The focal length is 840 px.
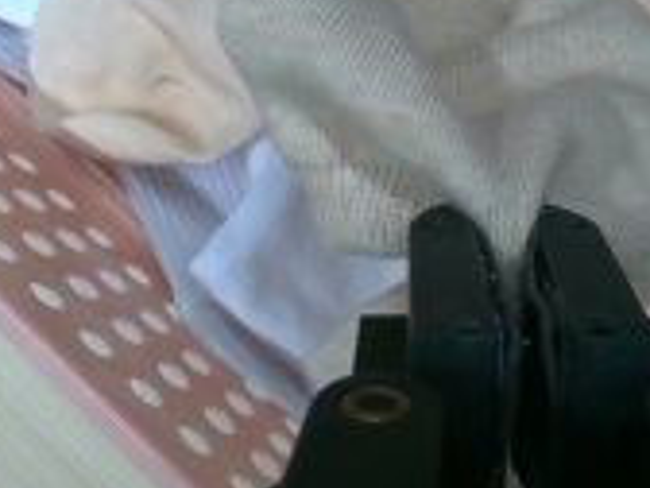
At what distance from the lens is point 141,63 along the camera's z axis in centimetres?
23.3

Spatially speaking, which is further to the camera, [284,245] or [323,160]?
[284,245]

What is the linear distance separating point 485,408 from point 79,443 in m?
0.21

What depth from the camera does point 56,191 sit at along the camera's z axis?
241 mm

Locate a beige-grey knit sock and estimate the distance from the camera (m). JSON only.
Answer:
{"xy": [458, 63], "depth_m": 0.126}

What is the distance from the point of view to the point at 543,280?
0.09 metres

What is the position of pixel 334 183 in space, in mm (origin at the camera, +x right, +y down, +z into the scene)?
(2, -9, 131)

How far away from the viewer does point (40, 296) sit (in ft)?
0.63

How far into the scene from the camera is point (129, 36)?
0.762 feet

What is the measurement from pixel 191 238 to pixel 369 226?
0.12 meters

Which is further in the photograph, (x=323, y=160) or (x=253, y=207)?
(x=253, y=207)

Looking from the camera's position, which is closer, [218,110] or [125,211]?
[218,110]

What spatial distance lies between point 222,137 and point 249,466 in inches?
3.30

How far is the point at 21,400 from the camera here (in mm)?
268

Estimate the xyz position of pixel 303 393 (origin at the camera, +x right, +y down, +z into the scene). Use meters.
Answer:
(-0.005, 0.040, 0.231)

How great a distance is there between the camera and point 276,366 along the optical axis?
0.756 ft

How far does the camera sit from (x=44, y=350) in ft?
0.58

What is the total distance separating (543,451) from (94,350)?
0.414 feet
